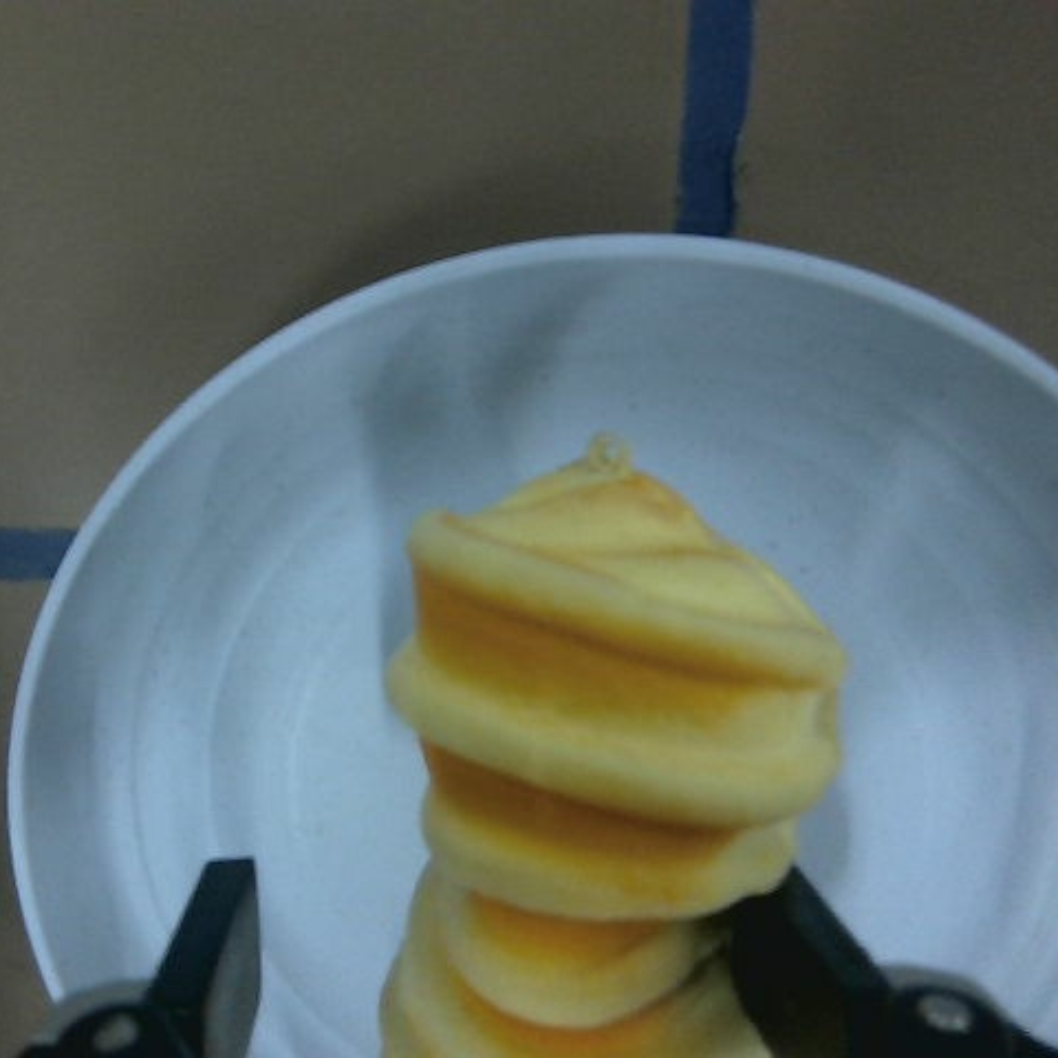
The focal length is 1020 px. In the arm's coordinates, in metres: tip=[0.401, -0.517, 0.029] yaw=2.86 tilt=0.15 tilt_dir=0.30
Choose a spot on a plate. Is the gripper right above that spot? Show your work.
Plate: at (920, 472)
Where the gripper would land: (494, 905)
Offset right in the picture ≈ 0.067 m
Offset up in the picture ≈ 0.065 m
Picture right, in the arm's axes = (cos(yaw), sin(yaw)) = (cos(2.86), sin(2.86)) = (-0.961, 0.278)
Picture up, in the arm's axes = (-sin(yaw), cos(yaw)) = (-0.278, -0.961)
Move = offset right × picture right + offset up × picture up = 0.067 × (-0.961, 0.278) + 0.065 × (-0.278, -0.961) = (-0.082, -0.044) m
Target = tip + move = (0.401, -0.517) + (-0.082, -0.044) = (0.319, -0.561) m
Length of the move = √((-0.082)² + (-0.044)²) = 0.093 m
Lined up (within 0.02 m)? 0.093 ≥ 0.02, so no
